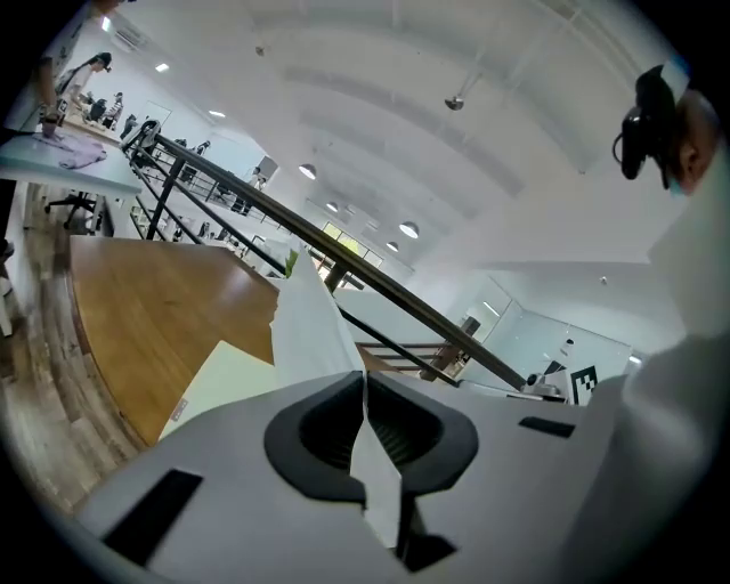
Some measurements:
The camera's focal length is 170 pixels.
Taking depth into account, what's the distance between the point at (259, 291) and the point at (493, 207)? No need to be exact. That's roughly 423 centimetres.
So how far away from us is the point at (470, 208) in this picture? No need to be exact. 336 centimetres or so.
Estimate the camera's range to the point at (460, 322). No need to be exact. I'd say 314 centimetres.
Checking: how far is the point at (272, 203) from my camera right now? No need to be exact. 67 centimetres or so.
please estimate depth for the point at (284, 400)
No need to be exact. The depth is 7 centimetres.
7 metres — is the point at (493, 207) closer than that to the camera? yes
